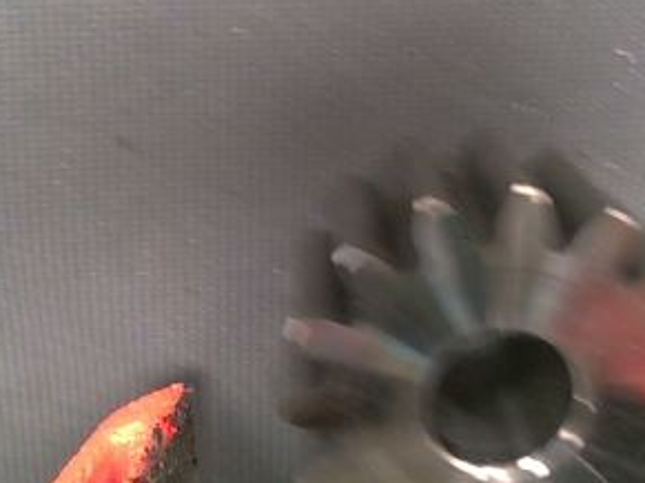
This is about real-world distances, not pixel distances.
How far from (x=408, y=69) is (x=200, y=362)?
0.04 meters

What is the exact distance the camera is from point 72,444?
11.0 cm

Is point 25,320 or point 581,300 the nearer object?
point 581,300

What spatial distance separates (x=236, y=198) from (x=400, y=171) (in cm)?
1.9

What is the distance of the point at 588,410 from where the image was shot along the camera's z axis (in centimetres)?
8.3

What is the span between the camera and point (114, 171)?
0.323 feet

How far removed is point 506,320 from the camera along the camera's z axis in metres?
0.08

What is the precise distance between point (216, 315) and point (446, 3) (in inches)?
1.78

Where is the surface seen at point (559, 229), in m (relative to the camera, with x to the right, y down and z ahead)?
(0.027, -0.001, 0.097)

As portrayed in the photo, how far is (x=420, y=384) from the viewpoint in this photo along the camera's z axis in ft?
0.27

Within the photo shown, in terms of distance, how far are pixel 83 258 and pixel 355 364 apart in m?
0.04

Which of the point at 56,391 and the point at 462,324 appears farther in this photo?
the point at 56,391

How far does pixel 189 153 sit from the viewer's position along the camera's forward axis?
0.10 m

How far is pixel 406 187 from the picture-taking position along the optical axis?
3.88 inches

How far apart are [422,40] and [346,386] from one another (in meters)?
0.04

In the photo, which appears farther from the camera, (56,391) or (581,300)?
(56,391)

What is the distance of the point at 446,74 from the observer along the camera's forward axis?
0.10 meters

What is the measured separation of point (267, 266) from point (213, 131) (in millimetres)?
17

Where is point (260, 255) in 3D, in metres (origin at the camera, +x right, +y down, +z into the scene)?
(-0.007, 0.002, 0.102)

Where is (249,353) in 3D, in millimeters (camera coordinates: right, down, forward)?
(-9, 14, 106)

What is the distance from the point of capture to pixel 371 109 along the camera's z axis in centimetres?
9.6
